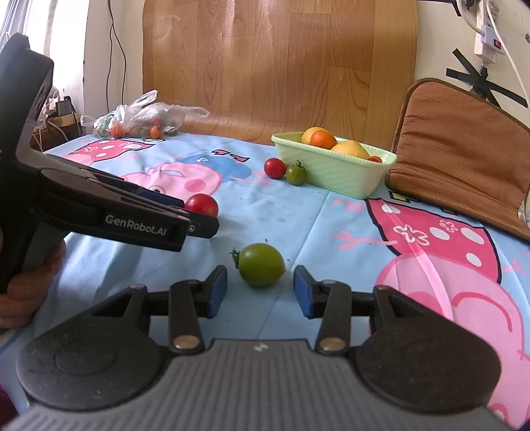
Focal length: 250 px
- If you read the photo like a line of English text, does the brown cushion seen at (x=464, y=146) come after or before the middle?
- after
- Which side border of the image, left or right, has less space between it and the brown cushion seen at (x=464, y=146)?
- right
